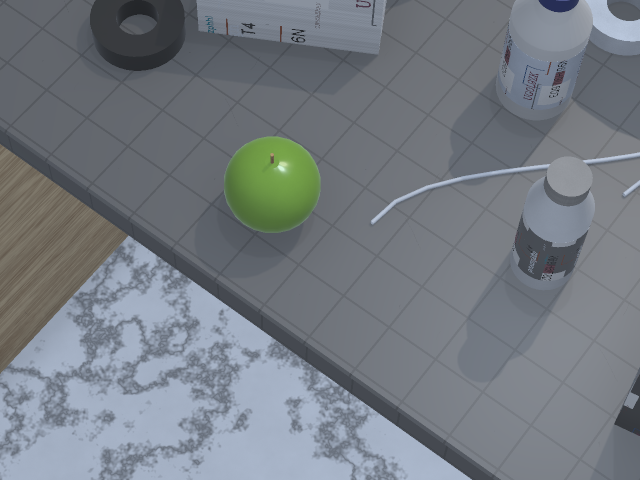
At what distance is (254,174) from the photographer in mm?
1114

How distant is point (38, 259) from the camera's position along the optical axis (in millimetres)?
1847

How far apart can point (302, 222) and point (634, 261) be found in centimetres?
24.0

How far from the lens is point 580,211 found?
1.063 m

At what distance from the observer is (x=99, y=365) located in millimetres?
1953

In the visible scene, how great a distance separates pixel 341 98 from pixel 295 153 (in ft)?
0.353

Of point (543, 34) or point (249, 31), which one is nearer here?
point (543, 34)

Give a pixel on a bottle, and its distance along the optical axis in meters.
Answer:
[553, 225], 1.068 meters

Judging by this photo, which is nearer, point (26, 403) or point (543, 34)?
point (543, 34)

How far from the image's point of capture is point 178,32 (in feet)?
3.995

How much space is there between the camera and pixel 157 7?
1.228 m

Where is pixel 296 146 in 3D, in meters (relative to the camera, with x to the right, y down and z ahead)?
(-0.016, -0.065, 1.133)

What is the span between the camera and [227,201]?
1.138 meters

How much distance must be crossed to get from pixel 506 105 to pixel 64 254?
2.706 feet

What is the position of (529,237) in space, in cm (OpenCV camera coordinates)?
(14.2, -0.2, 109.5)

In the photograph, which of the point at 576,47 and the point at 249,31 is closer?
the point at 576,47

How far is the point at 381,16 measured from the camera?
1190 millimetres

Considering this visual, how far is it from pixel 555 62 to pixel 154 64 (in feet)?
0.988
